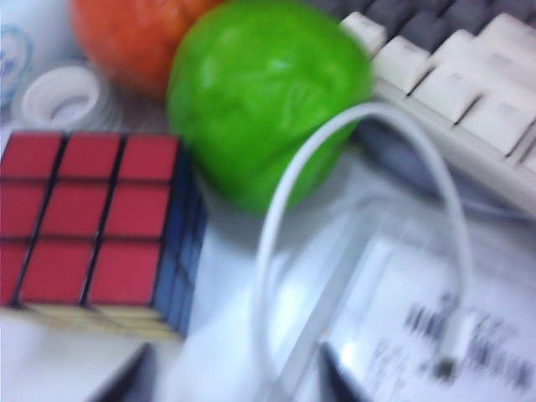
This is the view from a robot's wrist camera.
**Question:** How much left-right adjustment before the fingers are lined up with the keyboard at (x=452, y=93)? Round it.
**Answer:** 8 centimetres to the right

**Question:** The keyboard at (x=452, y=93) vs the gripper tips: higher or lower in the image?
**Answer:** higher

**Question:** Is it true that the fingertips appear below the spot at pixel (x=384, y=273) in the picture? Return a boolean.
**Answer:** true

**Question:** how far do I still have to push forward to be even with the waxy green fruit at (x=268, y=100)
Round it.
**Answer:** 6 centimetres

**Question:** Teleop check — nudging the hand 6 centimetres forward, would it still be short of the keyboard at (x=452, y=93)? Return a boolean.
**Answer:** true

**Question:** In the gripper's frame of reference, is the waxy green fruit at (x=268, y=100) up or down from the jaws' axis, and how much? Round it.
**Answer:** 5 centimetres up

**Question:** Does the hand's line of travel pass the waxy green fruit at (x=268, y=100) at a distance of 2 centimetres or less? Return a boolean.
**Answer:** false

